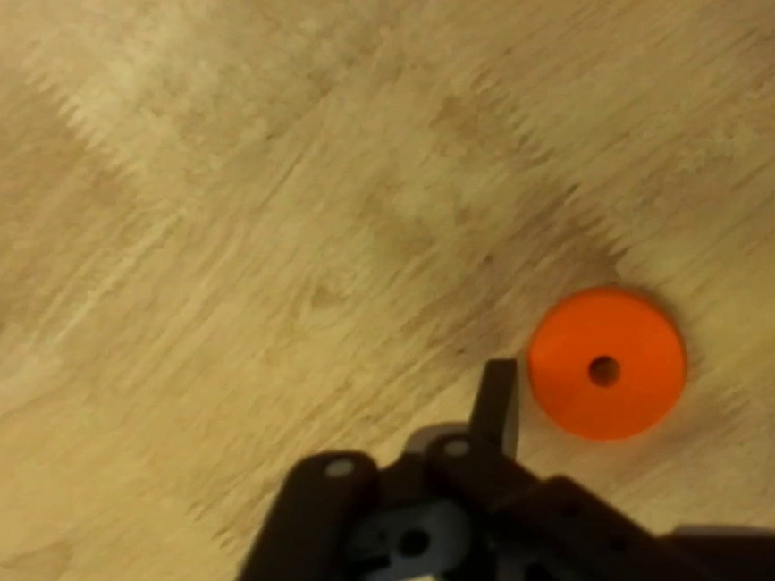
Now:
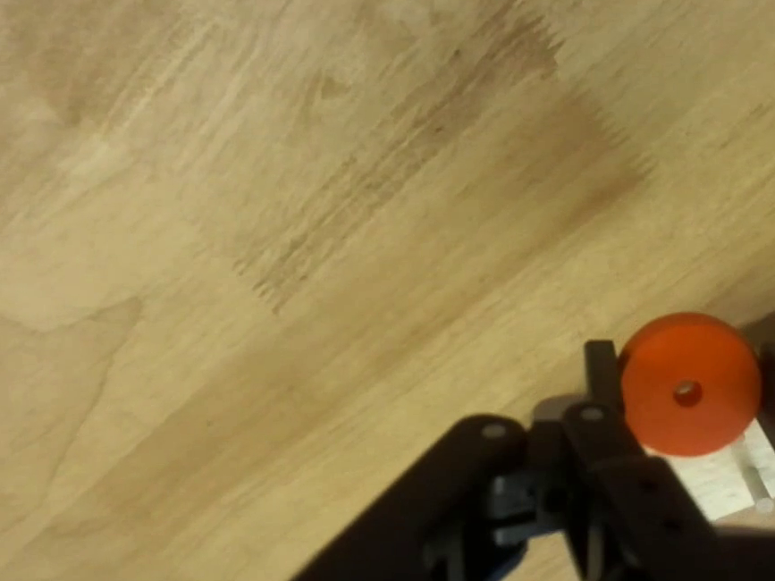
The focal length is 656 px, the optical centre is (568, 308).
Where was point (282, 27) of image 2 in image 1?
[265, 222]
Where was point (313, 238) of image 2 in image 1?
hidden
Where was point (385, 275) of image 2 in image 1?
hidden
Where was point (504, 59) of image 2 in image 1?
[550, 267]
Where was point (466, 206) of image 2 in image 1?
hidden
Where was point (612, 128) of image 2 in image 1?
[690, 355]
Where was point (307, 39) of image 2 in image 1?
[295, 238]
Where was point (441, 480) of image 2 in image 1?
on the gripper
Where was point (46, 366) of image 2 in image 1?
out of view
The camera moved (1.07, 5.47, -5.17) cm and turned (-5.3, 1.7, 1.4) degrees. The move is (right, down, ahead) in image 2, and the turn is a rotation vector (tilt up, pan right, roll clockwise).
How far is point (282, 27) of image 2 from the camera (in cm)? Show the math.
Match in image 1: (265, 222)
Lens distortion: small
Corrected for the turn = (265, 222) rotated by (5.3, -1.7, -1.4) degrees = (233, 166)
Disparity in y = 166 − 27 = 139 px
Pixels from centre = 166 − 308 = -142 px
Depth = (focal length × move down − pixels from centre × move ahead) / disparity = (656 × 5.47 − (-142) × (-5.17)) / 139 = (3588.32 − 734.14) / 139 = 2854.18 / 139 = 20.5 cm
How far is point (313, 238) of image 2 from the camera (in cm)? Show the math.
Match in image 1: hidden, so can't triangulate
Depth by eye ≈ 22.6 cm
